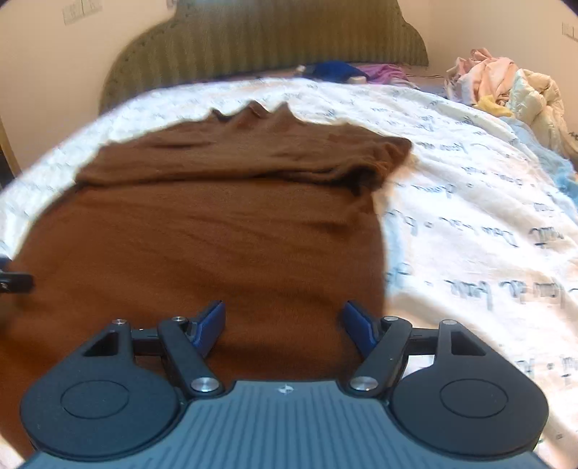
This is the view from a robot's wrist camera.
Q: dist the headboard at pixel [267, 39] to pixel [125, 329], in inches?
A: About 52.3 inches, straight-line.
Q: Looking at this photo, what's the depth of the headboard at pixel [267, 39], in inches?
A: 38.9 inches or so.
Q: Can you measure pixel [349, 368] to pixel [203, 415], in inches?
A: I'd say 4.2 inches.
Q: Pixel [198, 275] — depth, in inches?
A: Close to 7.4 inches.
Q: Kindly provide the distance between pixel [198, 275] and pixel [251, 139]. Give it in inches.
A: 8.8 inches or so.
